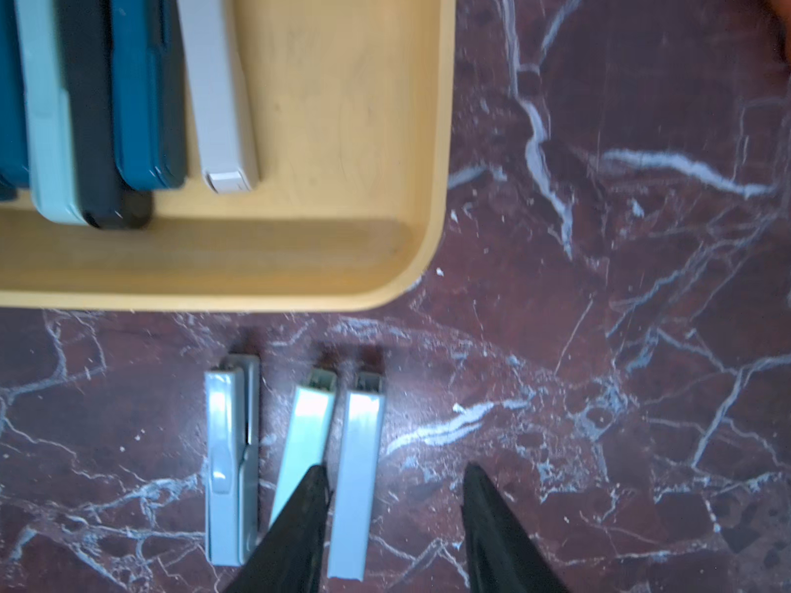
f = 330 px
Q: Which direction, left or right, aligns the end effector with the storage box seen at (439, 154)?
A: Right.
Q: What's the depth to the storage box seen at (439, 154)?
A: 17.6 centimetres.
Q: Tell me the up/down offset of the storage box seen at (439, 154) relative to the end effector's line of sight in the wrist image.
A: Up: 7.0 centimetres.
